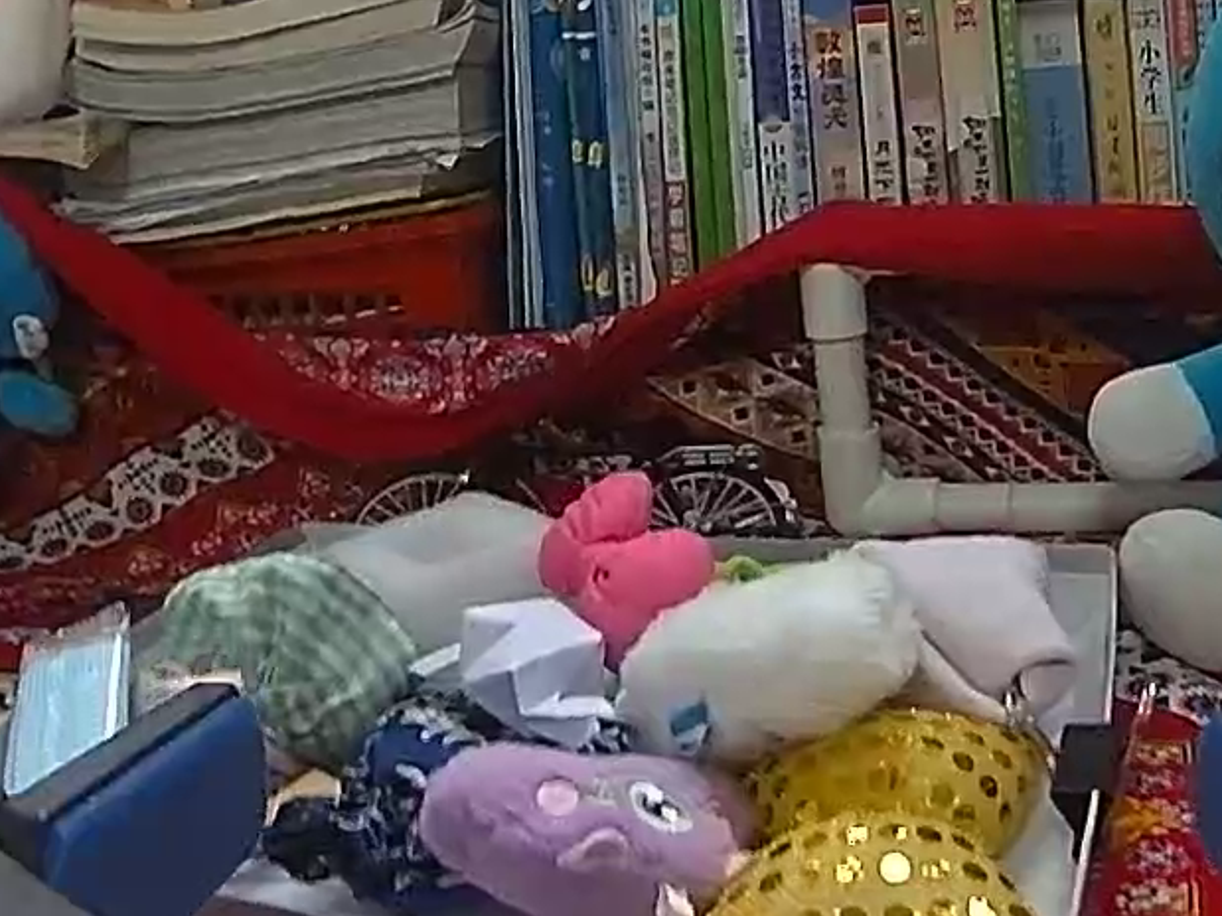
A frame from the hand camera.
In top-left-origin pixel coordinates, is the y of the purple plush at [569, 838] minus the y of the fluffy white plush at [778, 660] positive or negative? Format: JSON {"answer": "positive"}
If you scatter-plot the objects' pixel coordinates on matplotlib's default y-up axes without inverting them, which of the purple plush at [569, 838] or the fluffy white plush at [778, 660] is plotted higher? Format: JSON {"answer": "the purple plush"}
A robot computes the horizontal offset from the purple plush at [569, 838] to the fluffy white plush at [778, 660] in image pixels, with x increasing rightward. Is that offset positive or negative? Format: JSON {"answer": "positive"}
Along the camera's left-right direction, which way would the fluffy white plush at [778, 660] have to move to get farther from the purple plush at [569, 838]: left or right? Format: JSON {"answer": "right"}
